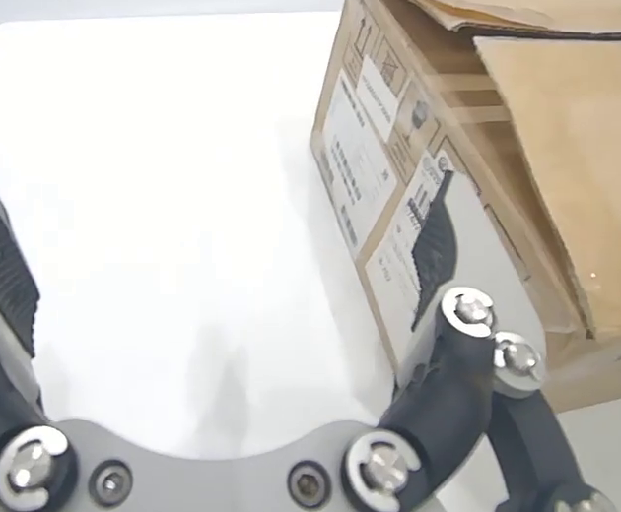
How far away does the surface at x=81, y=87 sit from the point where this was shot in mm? 391 millimeters
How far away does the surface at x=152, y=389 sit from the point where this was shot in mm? 290 millimeters
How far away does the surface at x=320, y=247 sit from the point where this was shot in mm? 362 millimeters
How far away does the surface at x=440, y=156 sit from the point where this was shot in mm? 231 millimeters
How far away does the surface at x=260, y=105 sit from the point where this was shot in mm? 421 millimeters
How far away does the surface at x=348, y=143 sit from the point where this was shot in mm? 327 millimeters
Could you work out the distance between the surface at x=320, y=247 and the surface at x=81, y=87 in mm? 265 millimeters
